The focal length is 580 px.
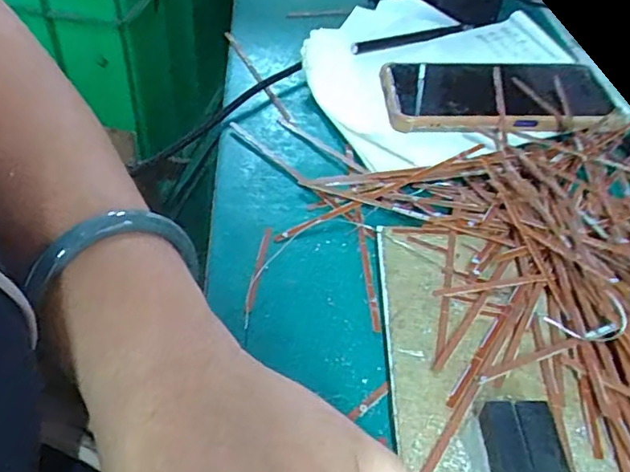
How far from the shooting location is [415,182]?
1.160 feet

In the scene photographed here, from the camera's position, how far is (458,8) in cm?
49.8

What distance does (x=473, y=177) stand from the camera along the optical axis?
0.361 meters

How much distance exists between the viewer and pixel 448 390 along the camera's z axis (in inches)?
9.96

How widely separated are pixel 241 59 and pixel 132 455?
0.355 metres

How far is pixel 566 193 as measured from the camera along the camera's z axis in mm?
335

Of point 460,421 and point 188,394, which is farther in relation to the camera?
point 460,421

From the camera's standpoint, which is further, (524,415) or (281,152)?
(281,152)

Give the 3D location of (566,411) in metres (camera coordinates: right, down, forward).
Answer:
(0.108, 0.075, 0.247)

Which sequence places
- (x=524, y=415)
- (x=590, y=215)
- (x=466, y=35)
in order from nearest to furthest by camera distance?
(x=524, y=415), (x=590, y=215), (x=466, y=35)

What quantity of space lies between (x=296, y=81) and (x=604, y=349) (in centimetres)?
28.9

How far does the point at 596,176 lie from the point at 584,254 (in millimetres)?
84

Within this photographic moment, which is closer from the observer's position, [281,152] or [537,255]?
[537,255]

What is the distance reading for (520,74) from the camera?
428 mm

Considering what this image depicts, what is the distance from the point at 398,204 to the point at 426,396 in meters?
0.127

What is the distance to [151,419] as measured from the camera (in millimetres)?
190

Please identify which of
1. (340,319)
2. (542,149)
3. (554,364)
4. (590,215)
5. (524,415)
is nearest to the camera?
(524,415)

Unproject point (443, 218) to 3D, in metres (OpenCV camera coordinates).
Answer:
(0.073, -0.010, 0.325)

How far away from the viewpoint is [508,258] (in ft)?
0.993

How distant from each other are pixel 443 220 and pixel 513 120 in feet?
0.378

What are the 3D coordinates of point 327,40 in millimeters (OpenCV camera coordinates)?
(10, -159, 469)

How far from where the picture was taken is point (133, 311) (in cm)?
21.4
